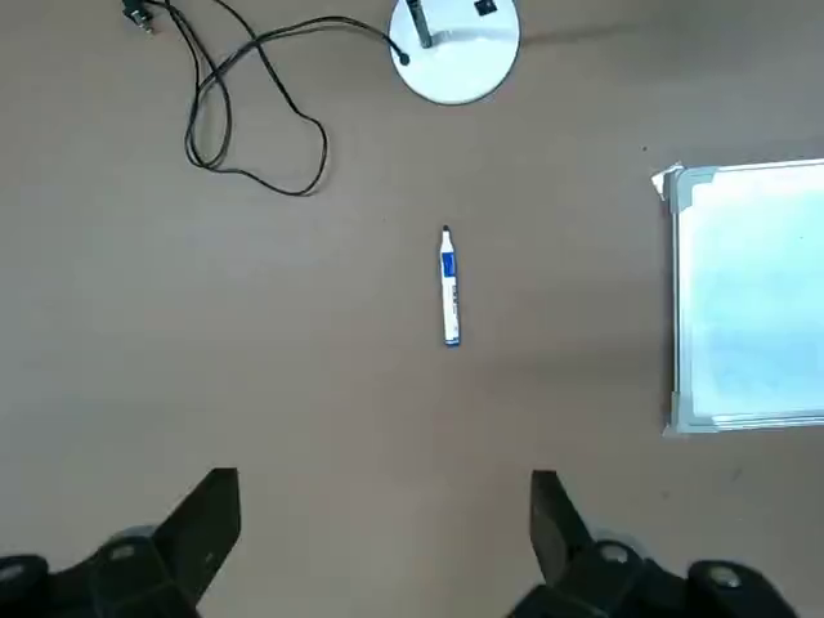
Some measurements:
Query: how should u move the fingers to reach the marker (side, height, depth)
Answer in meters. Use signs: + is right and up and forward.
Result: [+0.043, +0.032, +0.417]
